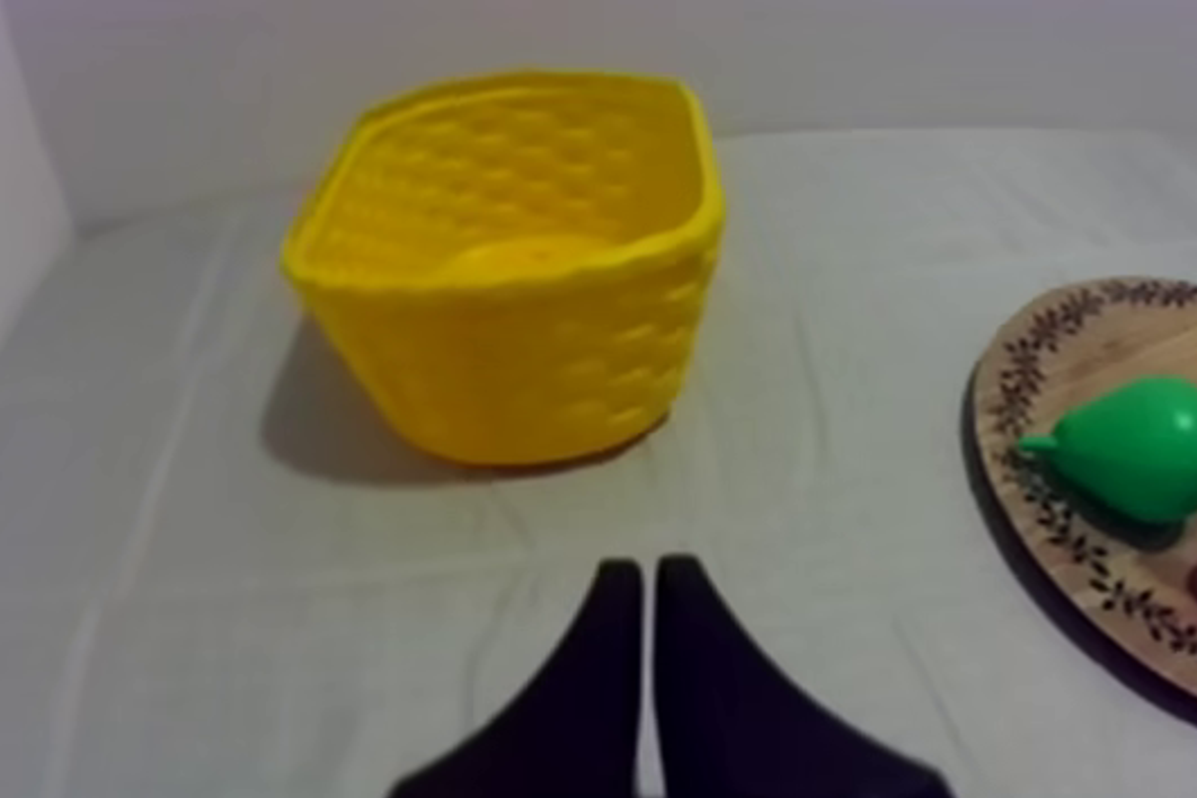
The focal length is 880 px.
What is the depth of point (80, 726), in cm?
30.1
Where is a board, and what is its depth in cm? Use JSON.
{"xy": [1101, 334], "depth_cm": 45.4}
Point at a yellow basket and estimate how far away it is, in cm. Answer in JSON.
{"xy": [474, 327], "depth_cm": 33.6}
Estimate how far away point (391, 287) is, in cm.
32.4
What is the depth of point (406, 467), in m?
0.413
